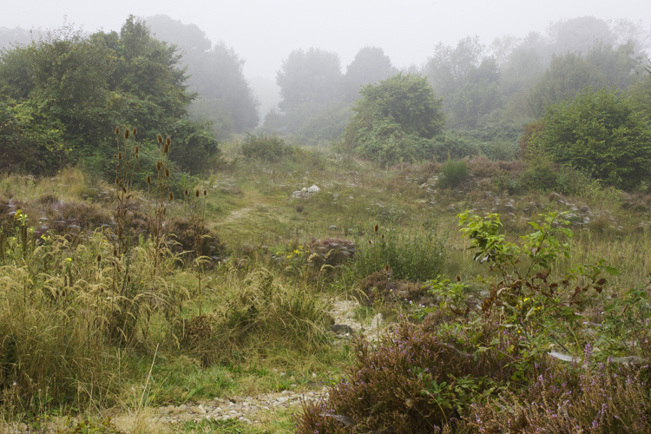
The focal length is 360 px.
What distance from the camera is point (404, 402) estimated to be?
5.47 ft

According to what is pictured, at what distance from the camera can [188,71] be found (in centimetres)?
4225

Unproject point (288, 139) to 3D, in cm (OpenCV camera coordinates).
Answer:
(-388, -818, 3834)

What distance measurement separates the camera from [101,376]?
227 centimetres

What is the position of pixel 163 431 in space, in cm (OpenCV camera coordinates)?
(-85, 113, 192)

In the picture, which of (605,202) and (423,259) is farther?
(605,202)

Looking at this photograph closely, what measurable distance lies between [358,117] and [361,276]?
67.2 feet

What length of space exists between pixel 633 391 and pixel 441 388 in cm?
69

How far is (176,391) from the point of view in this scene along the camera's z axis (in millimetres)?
2408

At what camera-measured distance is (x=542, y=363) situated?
170 centimetres

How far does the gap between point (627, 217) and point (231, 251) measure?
32.9 feet

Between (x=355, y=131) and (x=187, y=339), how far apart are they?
69.8ft

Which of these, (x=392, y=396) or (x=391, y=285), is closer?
(x=392, y=396)

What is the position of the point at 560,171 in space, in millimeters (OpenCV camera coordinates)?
(8055, -1563, 12500)

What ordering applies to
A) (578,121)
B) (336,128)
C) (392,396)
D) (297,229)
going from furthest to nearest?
(336,128)
(578,121)
(297,229)
(392,396)

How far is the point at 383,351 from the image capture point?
77.8 inches

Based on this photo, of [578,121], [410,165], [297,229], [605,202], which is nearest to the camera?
[297,229]

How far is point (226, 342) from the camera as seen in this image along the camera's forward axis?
3.15m

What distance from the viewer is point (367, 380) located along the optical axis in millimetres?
1941

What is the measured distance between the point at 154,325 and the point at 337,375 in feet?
5.37

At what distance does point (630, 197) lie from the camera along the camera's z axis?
36.3ft

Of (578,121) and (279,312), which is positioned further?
(578,121)

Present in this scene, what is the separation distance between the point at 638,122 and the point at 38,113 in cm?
1848
